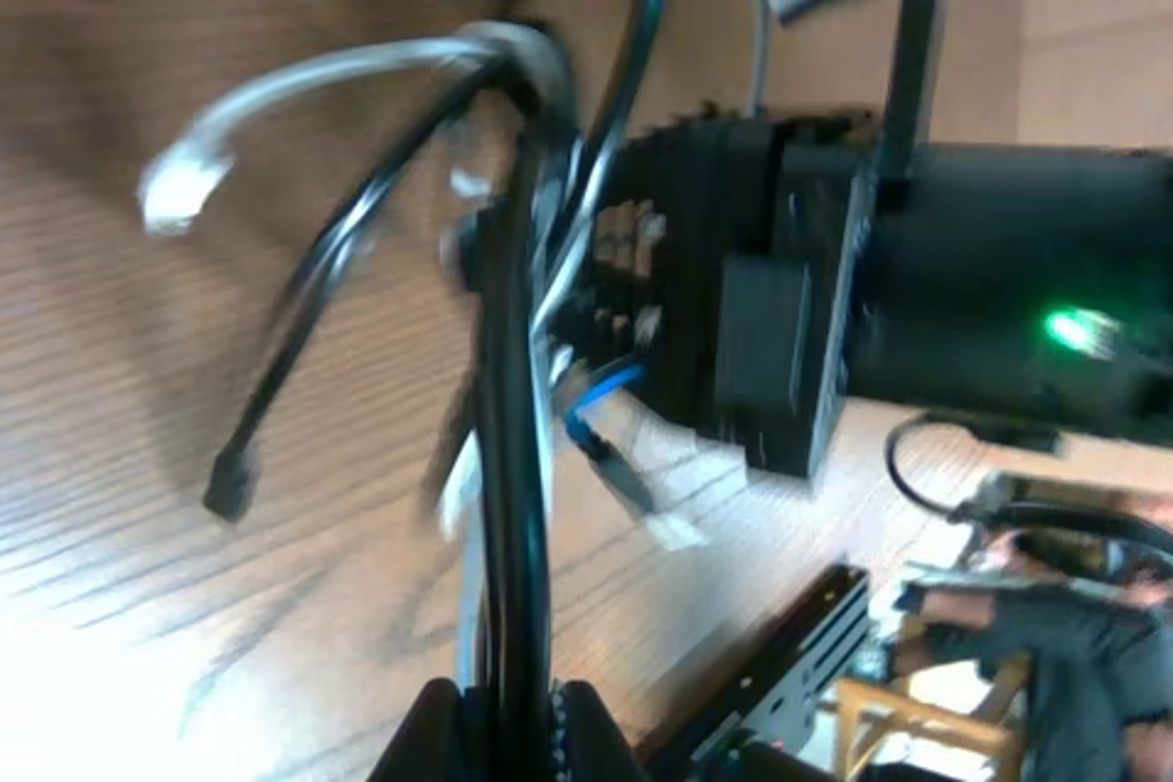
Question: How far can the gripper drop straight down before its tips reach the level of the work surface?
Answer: Roughly 17.9 cm.

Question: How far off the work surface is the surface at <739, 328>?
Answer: Roughly 16.0 cm.

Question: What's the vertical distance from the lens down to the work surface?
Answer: Roughly 24.3 cm.

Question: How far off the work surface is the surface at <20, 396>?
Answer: Roughly 0.0 cm.

